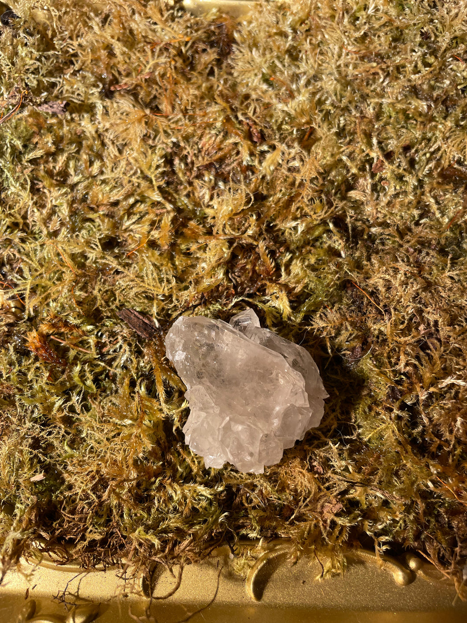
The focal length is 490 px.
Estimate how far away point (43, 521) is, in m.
0.158
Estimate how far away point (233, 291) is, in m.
0.162
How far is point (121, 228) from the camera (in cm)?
16.5
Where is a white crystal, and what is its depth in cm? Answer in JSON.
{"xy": [244, 389], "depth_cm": 14.4}
